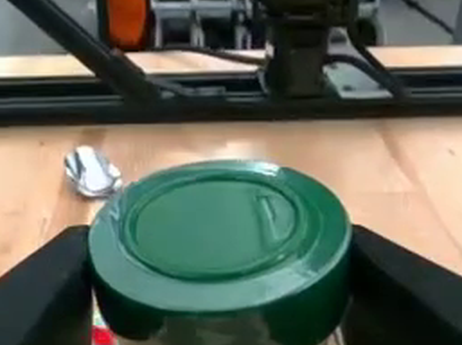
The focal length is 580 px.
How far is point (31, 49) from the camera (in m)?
2.971
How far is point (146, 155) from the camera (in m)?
0.477
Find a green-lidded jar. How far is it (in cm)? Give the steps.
Position in the image: (218, 241)
Opposite edges: (107, 321), (344, 311)
Size in pixels = √((344 − 107)² + (321 − 311)²) = 237 px
Physical size ≈ 3.6 cm
Distance from the camera = focal length × physical size / size in pixels = 580 × 3.6 / 237 = 8.8 cm
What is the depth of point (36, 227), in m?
0.395
